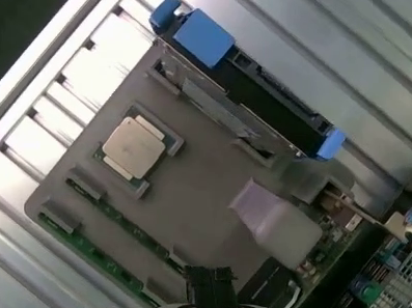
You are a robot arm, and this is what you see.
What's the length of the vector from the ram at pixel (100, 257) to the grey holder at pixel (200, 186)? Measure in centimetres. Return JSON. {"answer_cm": 10.3}
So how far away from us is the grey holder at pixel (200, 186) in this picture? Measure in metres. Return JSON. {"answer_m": 0.358}
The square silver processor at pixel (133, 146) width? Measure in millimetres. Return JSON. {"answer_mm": 44}
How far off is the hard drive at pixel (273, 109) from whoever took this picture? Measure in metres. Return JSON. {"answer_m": 0.213}
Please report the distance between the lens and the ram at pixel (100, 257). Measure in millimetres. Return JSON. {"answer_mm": 339}
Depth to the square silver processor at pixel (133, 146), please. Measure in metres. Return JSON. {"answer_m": 0.343}
